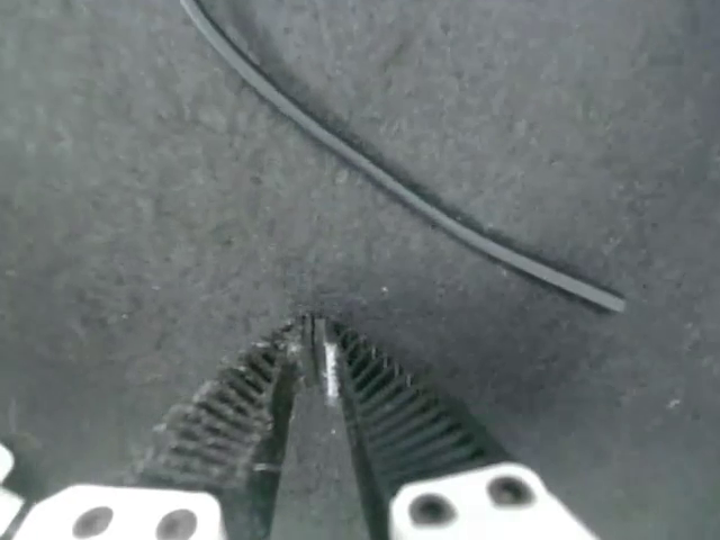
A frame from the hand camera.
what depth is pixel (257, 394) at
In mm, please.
It's roughly 97mm from the lens.
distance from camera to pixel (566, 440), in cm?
It's about 12.7cm away.
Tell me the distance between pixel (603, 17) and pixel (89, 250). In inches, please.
Roughly 4.6in.
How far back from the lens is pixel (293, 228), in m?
Its depth is about 0.113m.
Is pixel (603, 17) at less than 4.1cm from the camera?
no
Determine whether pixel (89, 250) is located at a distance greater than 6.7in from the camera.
no
